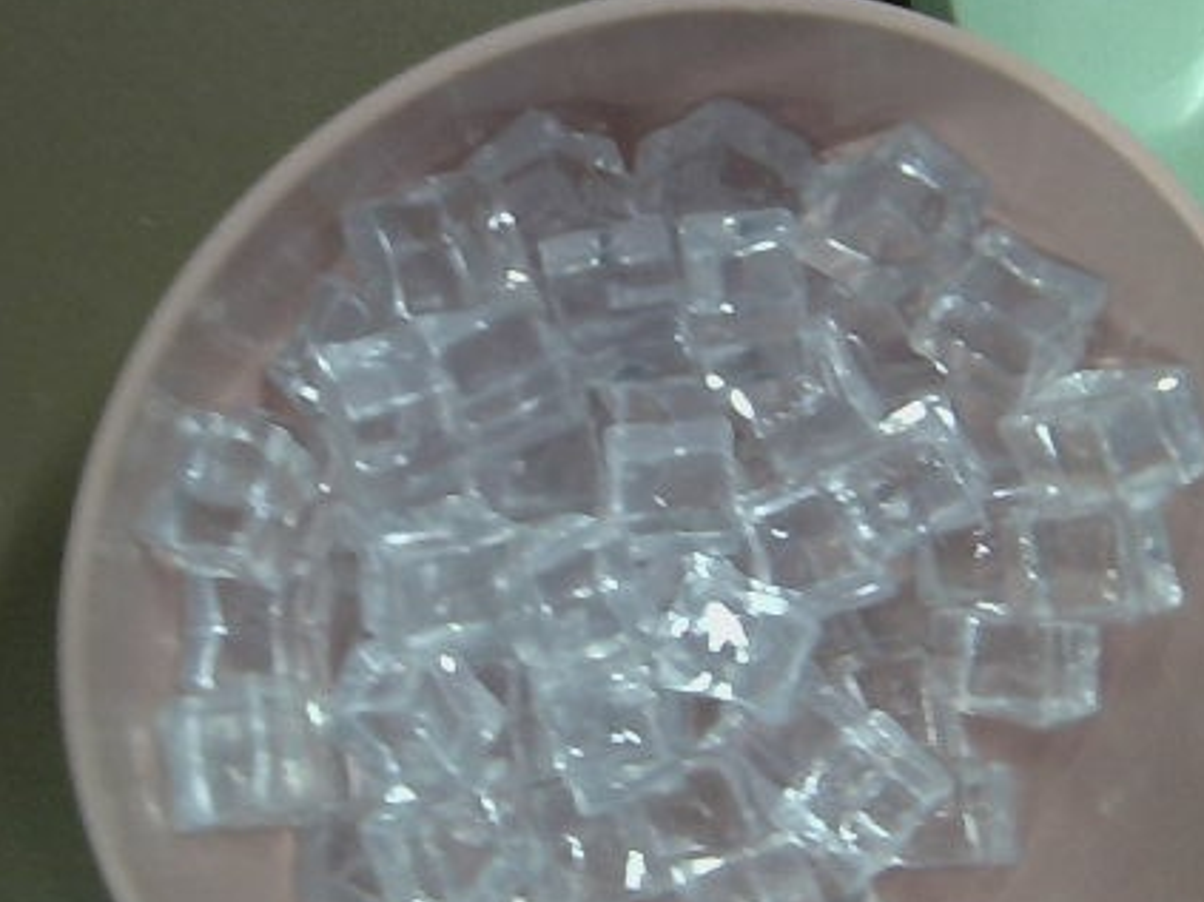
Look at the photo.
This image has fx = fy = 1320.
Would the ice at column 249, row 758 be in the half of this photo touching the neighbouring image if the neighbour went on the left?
Yes.
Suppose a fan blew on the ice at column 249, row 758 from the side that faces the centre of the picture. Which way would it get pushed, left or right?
Left.
